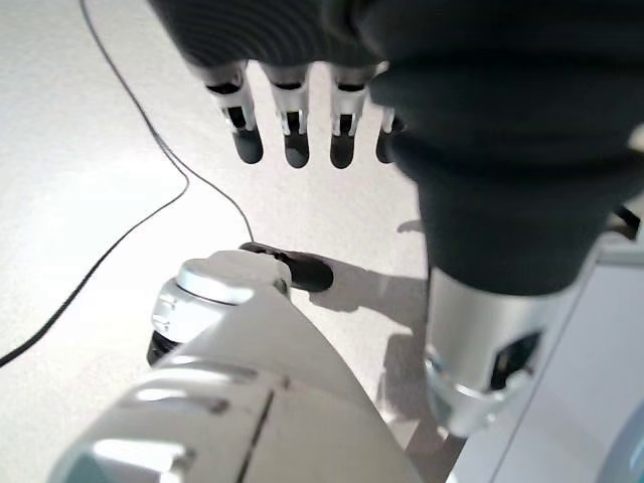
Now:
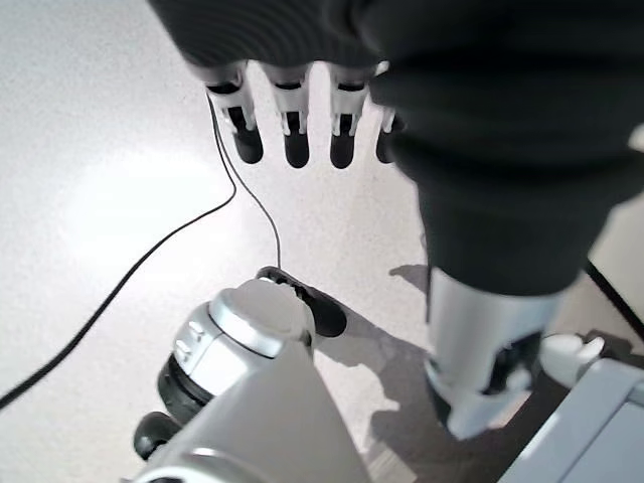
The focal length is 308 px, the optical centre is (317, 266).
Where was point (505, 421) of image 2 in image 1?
hidden
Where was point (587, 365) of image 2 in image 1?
hidden
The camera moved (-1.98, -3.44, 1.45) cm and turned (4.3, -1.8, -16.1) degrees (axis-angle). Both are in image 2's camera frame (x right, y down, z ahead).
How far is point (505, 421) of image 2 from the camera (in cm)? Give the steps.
In image 1: hidden, so can't triangulate
Depth by eye ≈ 56.6 cm
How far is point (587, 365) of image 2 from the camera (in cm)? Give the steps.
In image 1: hidden, so can't triangulate
Depth by eye ≈ 57.5 cm
